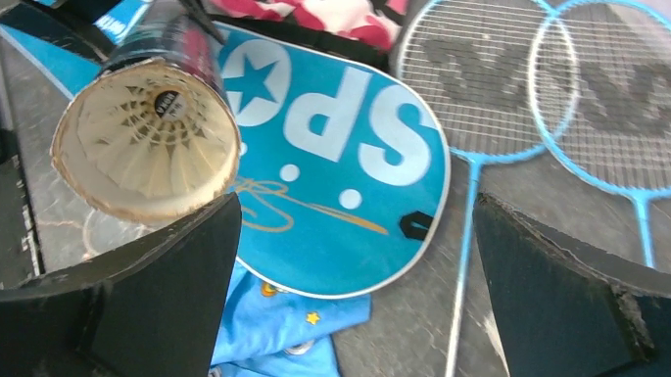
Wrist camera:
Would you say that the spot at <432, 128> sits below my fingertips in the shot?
no
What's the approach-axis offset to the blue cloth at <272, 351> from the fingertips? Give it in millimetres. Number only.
17
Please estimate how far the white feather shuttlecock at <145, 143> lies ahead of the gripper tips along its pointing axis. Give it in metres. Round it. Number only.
0.04
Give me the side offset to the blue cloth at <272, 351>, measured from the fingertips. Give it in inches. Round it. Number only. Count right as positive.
-3
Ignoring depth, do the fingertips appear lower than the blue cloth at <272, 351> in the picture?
no
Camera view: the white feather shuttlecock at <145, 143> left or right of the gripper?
left
